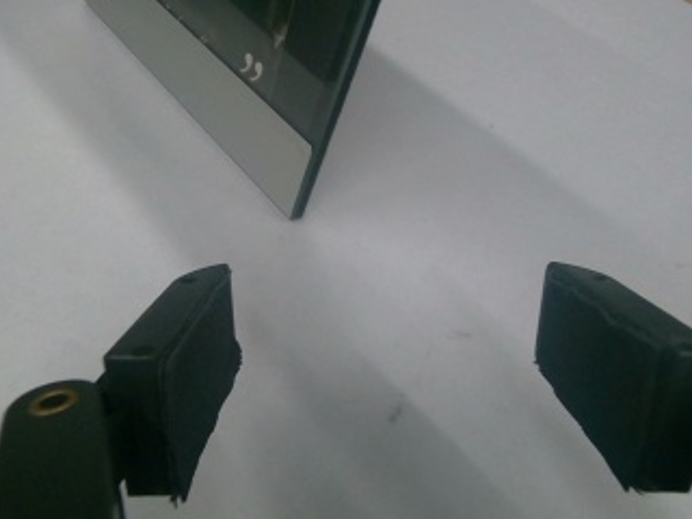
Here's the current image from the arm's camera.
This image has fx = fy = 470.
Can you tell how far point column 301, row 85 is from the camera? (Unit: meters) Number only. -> 0.132
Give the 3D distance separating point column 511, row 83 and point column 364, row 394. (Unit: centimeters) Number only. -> 18.1
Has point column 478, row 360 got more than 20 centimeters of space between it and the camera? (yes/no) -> no
